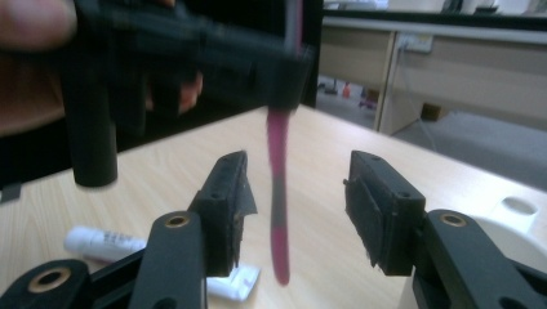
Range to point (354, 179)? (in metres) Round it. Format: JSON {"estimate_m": 0.10}
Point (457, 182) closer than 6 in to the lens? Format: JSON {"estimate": false}
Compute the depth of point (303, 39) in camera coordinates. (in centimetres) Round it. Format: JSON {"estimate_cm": 136}
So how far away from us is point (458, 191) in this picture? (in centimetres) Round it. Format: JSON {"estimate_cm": 38}
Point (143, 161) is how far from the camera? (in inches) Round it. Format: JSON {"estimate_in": 18}
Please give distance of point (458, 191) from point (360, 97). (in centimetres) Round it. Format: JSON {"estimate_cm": 221}
